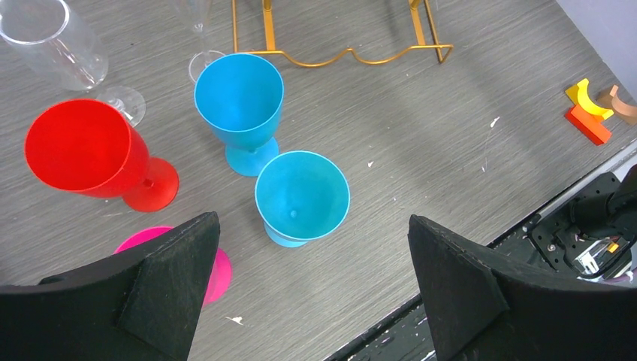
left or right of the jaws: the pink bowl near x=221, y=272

left

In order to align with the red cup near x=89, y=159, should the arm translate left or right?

left

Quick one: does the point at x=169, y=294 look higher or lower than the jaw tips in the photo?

lower

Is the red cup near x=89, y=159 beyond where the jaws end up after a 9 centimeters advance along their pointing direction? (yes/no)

yes

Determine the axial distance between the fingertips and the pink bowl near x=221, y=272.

9.0 centimeters

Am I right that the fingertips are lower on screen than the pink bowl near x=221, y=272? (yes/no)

no

